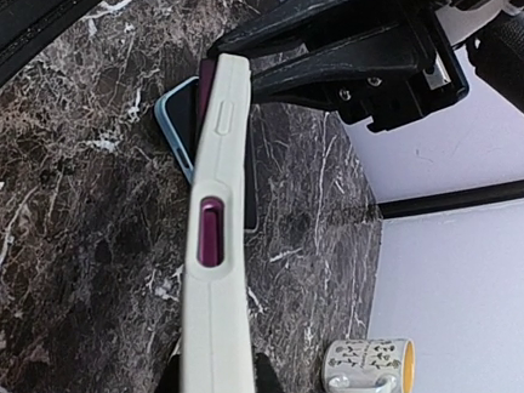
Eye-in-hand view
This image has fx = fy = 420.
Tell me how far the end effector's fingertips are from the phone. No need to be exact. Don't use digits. Eleven inches
